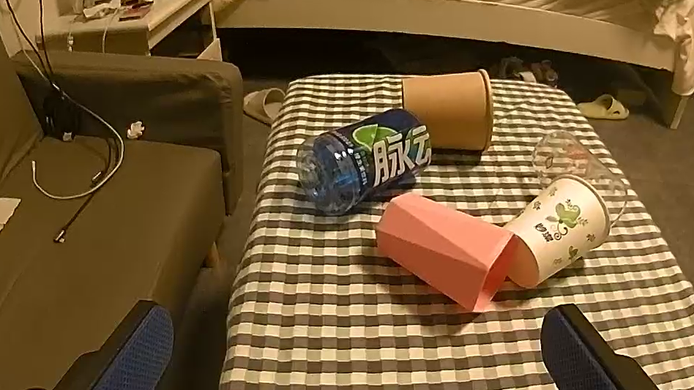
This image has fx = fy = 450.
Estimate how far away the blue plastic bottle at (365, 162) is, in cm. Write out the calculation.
True size: about 12.3 cm
Opposite edges: (300, 186), (429, 139)
Size in pixels = sqrt((429 - 300)^2 + (186 - 139)^2) = 137 px
Distance from the camera = focal length * true size / size in pixels = 450 * 12.3 / 137 = 40.4 cm
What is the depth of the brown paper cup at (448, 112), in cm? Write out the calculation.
True size: about 8.3 cm
Opposite edges: (446, 73), (451, 154)
Size in pixels = sqrt((451 - 446)^2 + (154 - 73)^2) = 81 px
Distance from the camera = focal length * true size / size in pixels = 450 * 8.3 / 81 = 46.1 cm
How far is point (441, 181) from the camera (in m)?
0.438
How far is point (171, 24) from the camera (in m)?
1.081
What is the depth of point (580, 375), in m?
0.085
